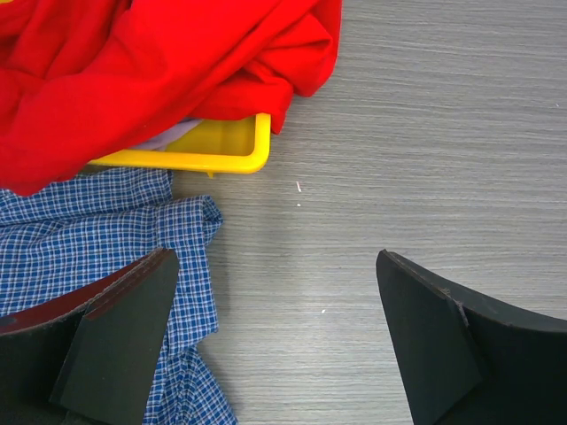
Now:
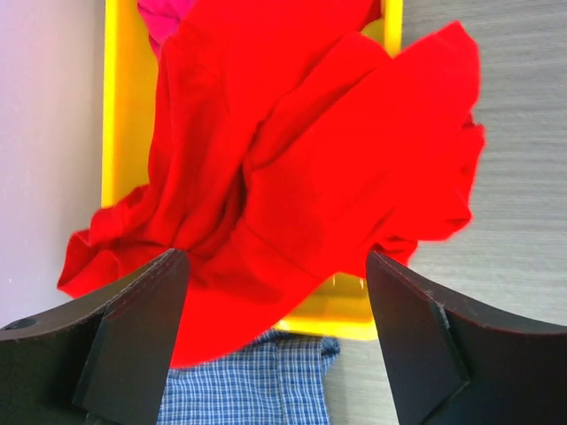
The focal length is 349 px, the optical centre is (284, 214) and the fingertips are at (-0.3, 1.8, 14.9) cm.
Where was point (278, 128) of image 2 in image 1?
out of view
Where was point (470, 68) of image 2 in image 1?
out of view
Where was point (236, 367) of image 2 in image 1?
[108, 226]
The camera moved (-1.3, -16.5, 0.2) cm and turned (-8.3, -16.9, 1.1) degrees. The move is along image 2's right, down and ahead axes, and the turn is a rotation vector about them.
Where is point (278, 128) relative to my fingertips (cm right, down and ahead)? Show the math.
In image 1: out of view, so can't triangulate
Depth: about 21.2 cm
Right of the camera = (x - centre x) * depth / focal length = (278 - 284) * 21.2 / 349 = -0.4 cm
Down from the camera = (y - centre y) * depth / focal length = (128 - 214) * 21.2 / 349 = -5.2 cm
Offset = (right, down, depth) - fingertips = (-0.4, -5.2, 21.2) - (-0.3, 1.8, 14.9) = (-0.1, -7.0, 6.3) cm
Is that point where the fingertips would close? no
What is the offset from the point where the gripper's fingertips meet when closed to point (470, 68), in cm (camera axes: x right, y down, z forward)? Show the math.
In image 1: out of view, so can't triangulate
Depth: about 21.6 cm
Right of the camera: about 11.7 cm
Down from the camera: about -9.2 cm
Offset = (right, down, depth) - fingertips = (11.7, -9.2, 21.6) - (-0.3, 1.8, 14.9) = (12.0, -11.0, 6.7) cm
Is that point where the fingertips would close? no
